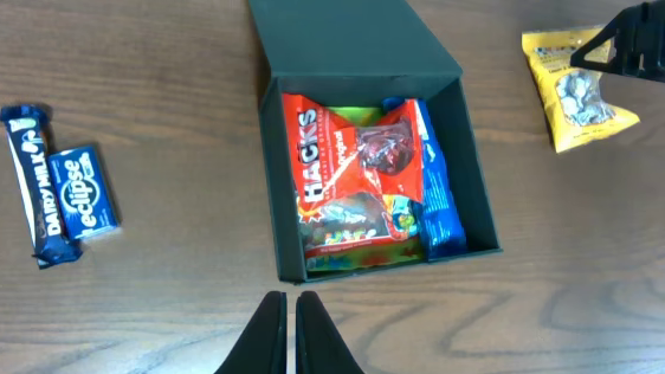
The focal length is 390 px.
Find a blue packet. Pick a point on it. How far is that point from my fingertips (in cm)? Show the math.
Where the fingertips would meet: at (285, 311), depth: about 9.5 cm
Blue packet: at (90, 220), depth: about 33.1 cm
Ahead = object depth - fingertip depth = 33.1 - 9.5 = 23.6 cm
Right of the fingertips: about -17.1 cm
Down from the fingertips: about 0.6 cm
Straight-line distance = sqrt(ahead^2 + right^2 + down^2) = sqrt(23.6^2 + (-17.1)^2 + 0.6^2) = 29.2 cm
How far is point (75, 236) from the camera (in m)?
0.326
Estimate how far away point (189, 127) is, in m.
0.395
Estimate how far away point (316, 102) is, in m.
0.398
